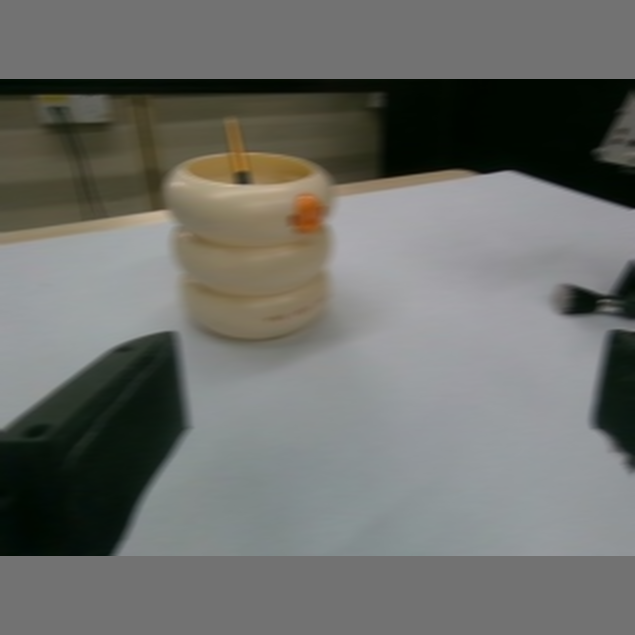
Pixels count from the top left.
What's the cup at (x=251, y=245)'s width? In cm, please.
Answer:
9.7
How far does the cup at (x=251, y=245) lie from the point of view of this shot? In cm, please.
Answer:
24.0
